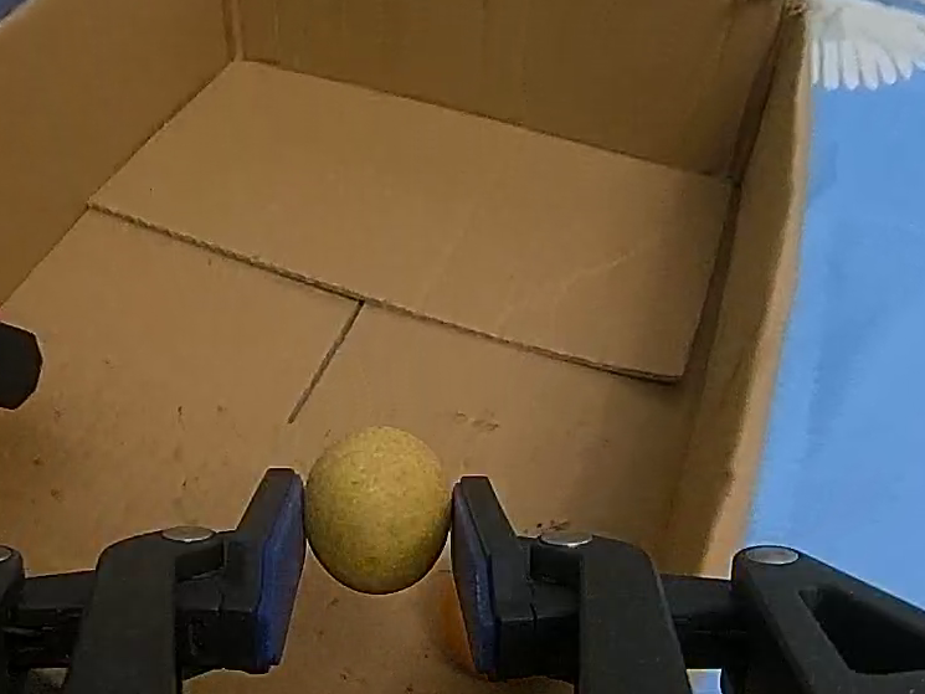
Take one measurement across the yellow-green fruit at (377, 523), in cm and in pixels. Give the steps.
Actual size: about 2.6 cm
Edges: (377, 426), (377, 595)
Size in the image = 595 - 426 = 169 px
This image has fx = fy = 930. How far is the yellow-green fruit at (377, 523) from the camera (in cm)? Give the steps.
Distance = focal length * actual size / size in the image = 930 * 2.6 / 169 = 14.3 cm
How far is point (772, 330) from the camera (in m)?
0.21
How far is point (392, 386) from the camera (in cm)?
33.0
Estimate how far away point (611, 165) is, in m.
0.41
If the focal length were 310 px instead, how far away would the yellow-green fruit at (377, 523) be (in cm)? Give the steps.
Distance = focal length * actual size / size in the image = 310 * 2.6 / 169 = 4.8 cm
